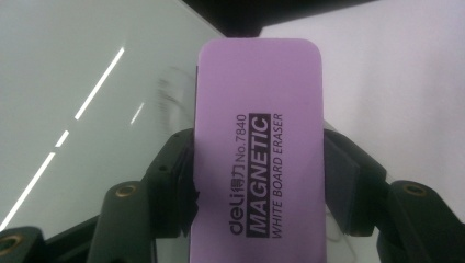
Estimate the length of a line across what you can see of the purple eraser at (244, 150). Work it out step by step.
True size ≈ 4.3 cm
Edges: (195, 150), (322, 150)
Size in the image = 322 − 195 = 127 px
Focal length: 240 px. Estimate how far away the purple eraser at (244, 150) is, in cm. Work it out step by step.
Distance from the camera = focal length × true size ÷ size in the image = 240 × 4.3 ÷ 127 = 8.1 cm
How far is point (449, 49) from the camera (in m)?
0.266
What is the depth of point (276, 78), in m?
0.085
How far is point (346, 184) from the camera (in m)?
0.070
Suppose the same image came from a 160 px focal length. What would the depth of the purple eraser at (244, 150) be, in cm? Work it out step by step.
Distance from the camera = focal length × true size ÷ size in the image = 160 × 4.3 ÷ 127 = 5.4 cm
